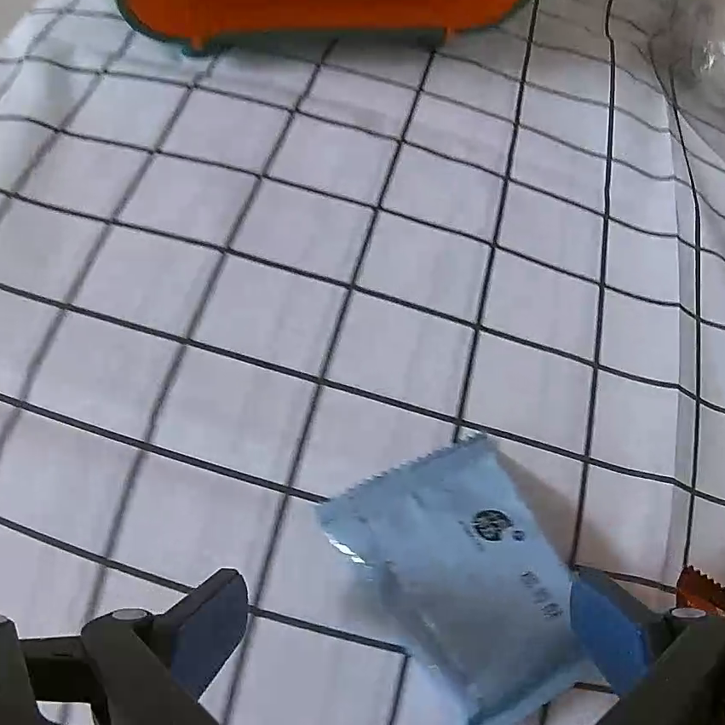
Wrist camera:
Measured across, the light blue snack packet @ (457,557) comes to 5.0 centimetres.
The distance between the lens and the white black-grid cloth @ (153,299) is 20.4 centimetres.
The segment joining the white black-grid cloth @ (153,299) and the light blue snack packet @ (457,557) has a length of 13.2 centimetres.
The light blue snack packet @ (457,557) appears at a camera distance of 18.3 centimetres.
